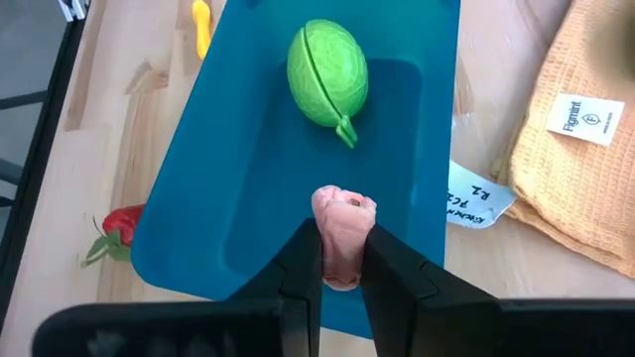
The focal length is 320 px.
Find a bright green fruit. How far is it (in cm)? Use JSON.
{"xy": [327, 70], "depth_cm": 17.9}
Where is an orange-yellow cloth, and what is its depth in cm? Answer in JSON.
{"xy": [570, 175], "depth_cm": 17.2}
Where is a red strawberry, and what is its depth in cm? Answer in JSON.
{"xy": [111, 246], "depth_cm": 18.6}
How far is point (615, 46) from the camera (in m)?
0.193
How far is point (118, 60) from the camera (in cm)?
27.9
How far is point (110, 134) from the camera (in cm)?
25.0
